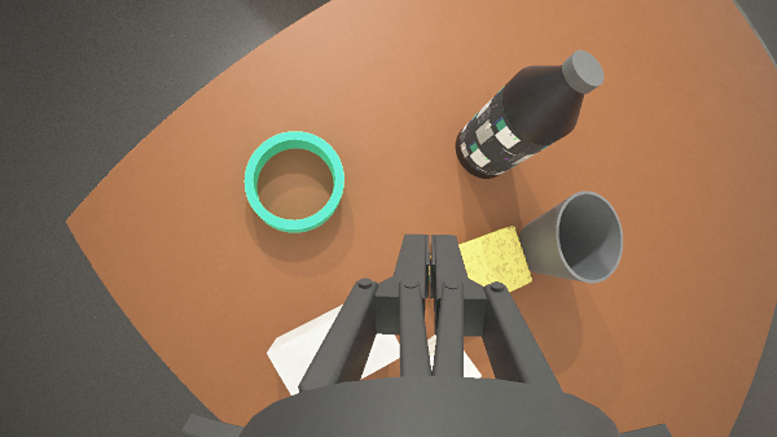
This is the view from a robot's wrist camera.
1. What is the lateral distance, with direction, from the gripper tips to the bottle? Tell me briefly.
Approximately 76 mm to the right.
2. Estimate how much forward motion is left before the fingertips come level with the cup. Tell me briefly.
Still 202 mm.
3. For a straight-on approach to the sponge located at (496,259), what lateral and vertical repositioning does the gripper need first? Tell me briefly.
Roughly 67 mm to the right and 90 mm down.
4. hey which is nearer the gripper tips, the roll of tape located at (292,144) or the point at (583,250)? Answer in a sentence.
The roll of tape is the nearer one.
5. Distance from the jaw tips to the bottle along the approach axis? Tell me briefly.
Around 132 mm to go.
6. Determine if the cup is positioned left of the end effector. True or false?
false
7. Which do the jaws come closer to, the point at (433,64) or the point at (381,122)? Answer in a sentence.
My pick is the point at (381,122).
